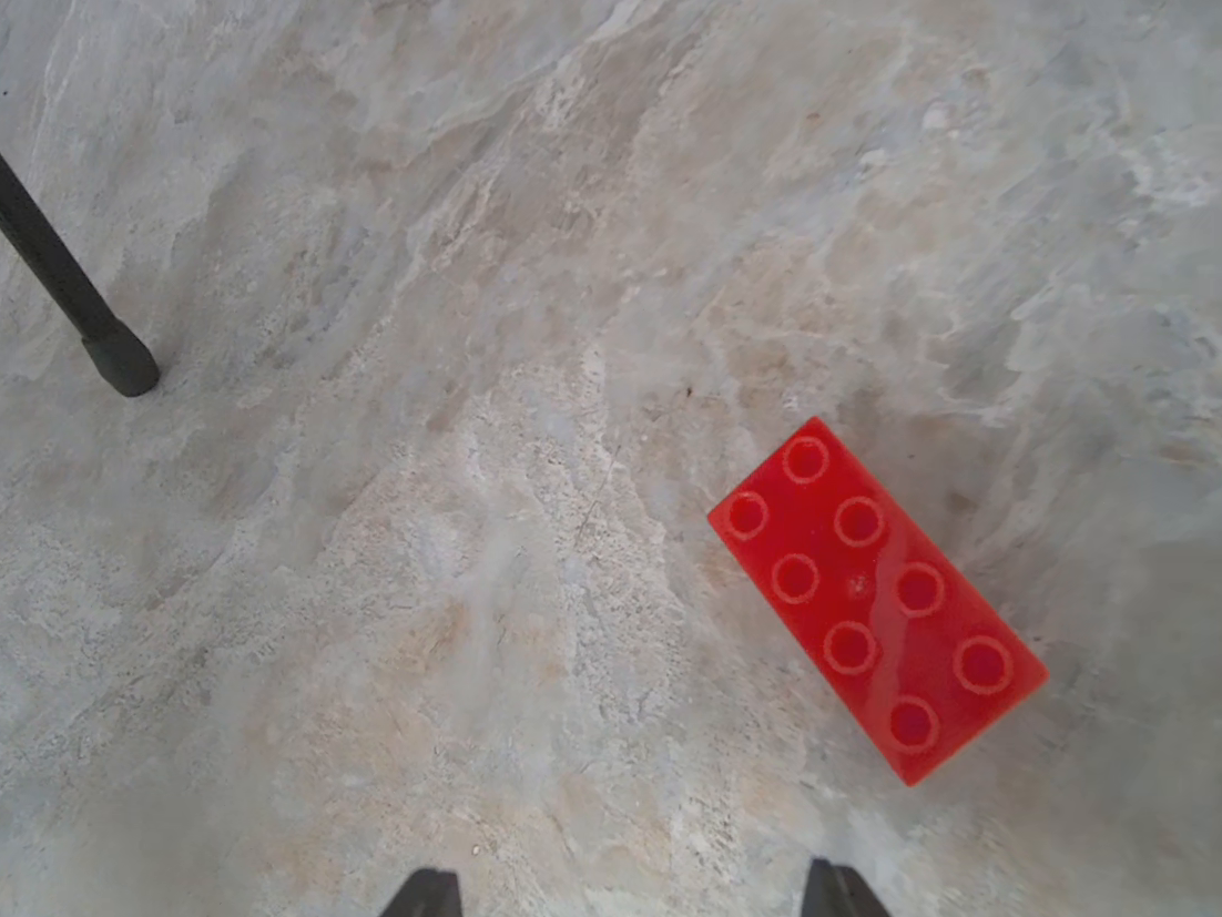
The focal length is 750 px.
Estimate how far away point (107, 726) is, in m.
0.27
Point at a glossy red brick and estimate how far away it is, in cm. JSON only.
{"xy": [922, 661], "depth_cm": 14.0}
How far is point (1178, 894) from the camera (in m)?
0.13
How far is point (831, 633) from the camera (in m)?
0.14
